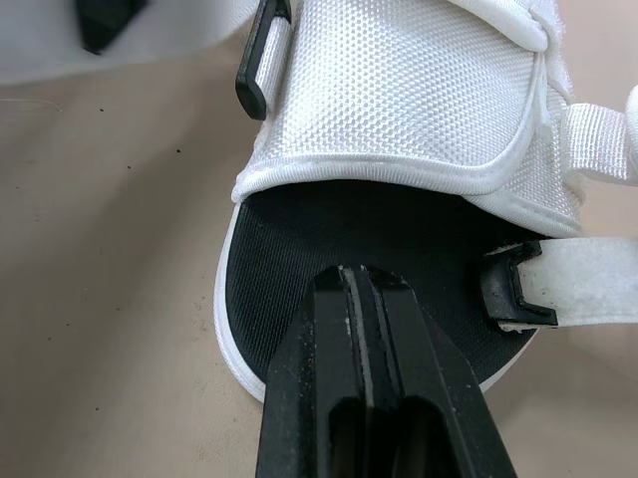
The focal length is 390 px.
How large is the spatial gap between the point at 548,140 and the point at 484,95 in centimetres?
2.8

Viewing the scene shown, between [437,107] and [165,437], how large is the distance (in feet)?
0.351

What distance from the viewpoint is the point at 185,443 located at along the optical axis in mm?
98

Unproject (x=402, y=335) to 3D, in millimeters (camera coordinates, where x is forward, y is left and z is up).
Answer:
(63, -14, -16)

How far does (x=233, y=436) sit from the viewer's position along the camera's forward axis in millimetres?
100

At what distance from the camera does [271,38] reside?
0.314 feet

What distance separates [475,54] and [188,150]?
3.93 inches

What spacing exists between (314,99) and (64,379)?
0.097 metres

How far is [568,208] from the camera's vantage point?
0.369ft

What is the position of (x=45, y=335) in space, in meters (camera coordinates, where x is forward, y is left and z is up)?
(0.106, 0.075, -0.026)

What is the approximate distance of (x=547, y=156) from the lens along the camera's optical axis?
11.2 cm

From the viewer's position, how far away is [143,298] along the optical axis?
114mm

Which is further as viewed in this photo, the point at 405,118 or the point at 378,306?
the point at 405,118

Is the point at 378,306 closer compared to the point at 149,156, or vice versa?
the point at 378,306

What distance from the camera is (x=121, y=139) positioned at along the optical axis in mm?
142

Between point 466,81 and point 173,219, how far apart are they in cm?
9.7

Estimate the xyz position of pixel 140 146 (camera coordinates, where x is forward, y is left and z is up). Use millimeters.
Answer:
(141, 65, 34)

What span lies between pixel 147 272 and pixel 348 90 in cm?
7.9

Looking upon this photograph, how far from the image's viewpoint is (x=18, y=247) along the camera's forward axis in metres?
0.116

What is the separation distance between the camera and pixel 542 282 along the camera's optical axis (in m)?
0.108

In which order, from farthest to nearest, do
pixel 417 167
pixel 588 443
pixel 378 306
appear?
pixel 588 443
pixel 417 167
pixel 378 306

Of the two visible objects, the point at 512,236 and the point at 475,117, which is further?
the point at 512,236

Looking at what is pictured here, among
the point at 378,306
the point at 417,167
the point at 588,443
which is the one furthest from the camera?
the point at 588,443
